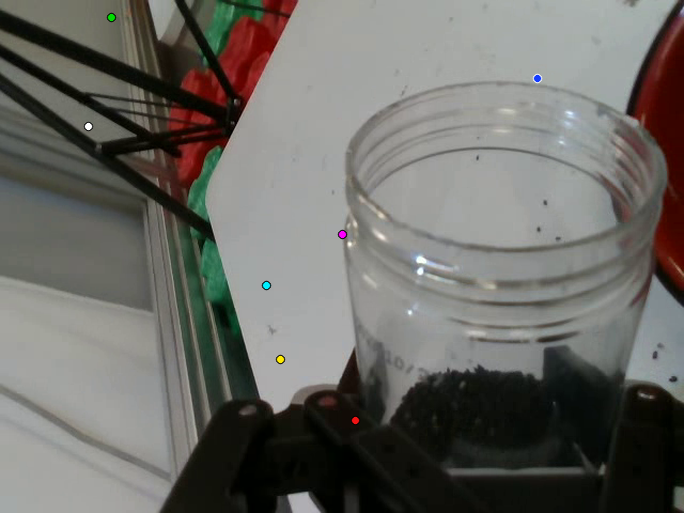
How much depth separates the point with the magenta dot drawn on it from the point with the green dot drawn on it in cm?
About 135.9 cm.
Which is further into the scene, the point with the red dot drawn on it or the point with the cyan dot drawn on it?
The point with the cyan dot drawn on it, by depth.
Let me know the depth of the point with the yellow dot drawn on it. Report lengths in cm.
That's 50.1 cm.
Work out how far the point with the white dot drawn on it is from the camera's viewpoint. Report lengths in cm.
It's roughly 108.9 cm from the lens.
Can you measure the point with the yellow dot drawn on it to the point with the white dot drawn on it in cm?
I get 75.8 cm.
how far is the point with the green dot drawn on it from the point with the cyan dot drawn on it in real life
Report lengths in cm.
About 156.6 cm, straight-line.
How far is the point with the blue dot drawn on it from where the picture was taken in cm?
Roughly 35.0 cm.
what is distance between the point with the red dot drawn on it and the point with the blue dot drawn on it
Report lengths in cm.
Around 27.5 cm.
